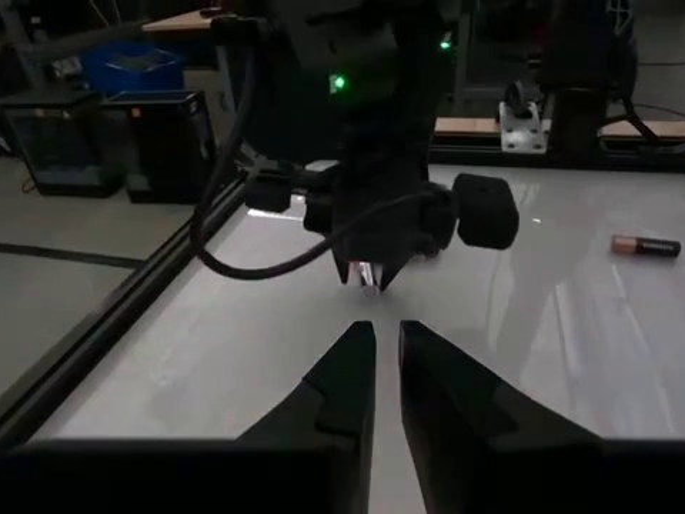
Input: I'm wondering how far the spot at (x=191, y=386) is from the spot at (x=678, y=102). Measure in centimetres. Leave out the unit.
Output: 337.7
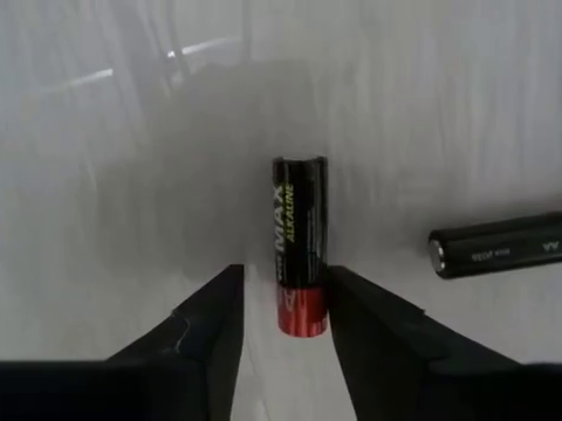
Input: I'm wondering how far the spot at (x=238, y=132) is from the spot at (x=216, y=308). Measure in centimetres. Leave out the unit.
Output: 5.1
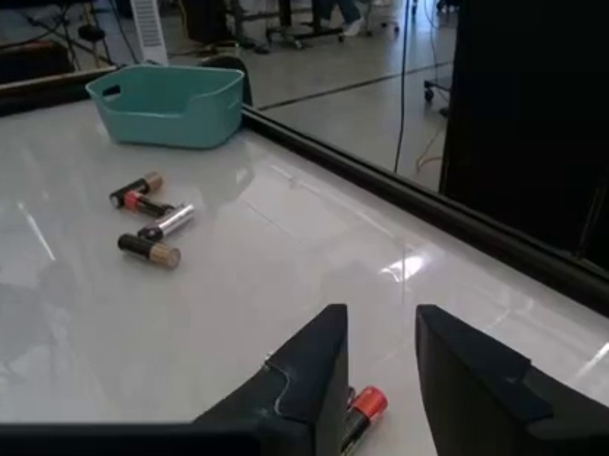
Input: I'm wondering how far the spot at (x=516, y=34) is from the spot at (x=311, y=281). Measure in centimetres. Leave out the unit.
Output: 135.9
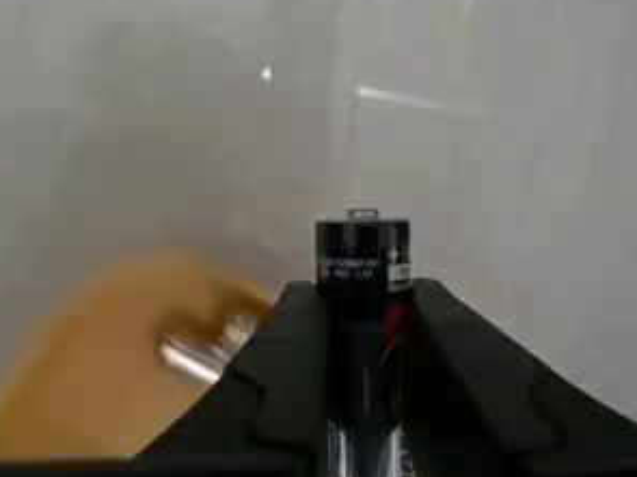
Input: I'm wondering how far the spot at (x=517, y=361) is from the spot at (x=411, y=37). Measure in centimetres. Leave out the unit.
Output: 15.3
